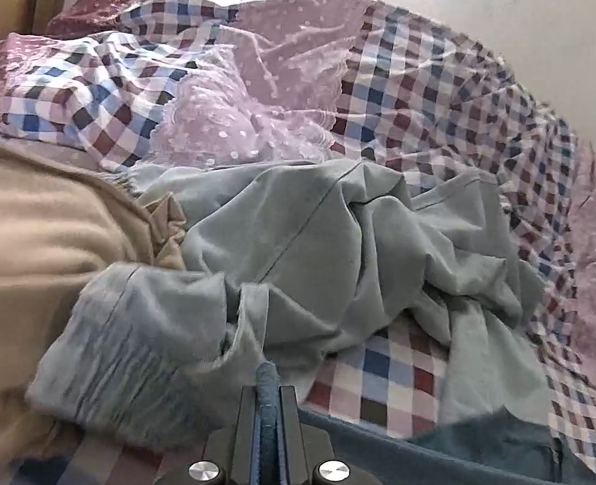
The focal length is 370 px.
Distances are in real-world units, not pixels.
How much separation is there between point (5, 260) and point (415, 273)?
0.309 meters

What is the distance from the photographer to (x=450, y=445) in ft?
0.780

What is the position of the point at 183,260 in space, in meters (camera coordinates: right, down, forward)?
(-0.080, 0.011, 0.253)

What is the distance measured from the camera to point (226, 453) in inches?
3.15

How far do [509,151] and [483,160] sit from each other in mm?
75

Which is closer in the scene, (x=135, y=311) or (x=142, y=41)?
(x=135, y=311)

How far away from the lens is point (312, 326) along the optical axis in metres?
0.257

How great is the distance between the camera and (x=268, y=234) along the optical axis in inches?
11.13

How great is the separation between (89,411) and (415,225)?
11.93 inches

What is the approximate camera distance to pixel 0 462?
0.364 ft

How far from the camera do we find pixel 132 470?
0.549ft

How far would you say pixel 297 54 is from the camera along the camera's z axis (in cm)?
55.7

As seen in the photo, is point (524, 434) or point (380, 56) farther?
point (380, 56)

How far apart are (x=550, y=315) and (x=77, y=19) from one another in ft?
3.569

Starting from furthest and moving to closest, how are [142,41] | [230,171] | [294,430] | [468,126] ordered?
1. [468,126]
2. [142,41]
3. [230,171]
4. [294,430]

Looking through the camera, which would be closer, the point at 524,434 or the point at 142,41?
the point at 524,434

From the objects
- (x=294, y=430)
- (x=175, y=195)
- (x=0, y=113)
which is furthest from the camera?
(x=0, y=113)

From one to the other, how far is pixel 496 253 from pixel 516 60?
836mm

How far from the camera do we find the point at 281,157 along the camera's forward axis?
0.446 m

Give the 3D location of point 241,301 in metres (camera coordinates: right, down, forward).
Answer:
(-0.028, 0.030, 0.185)

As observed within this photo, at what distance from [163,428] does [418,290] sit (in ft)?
0.845

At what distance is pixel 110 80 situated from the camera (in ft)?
1.375

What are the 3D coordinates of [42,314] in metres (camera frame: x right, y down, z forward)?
(-0.116, 0.029, 0.139)
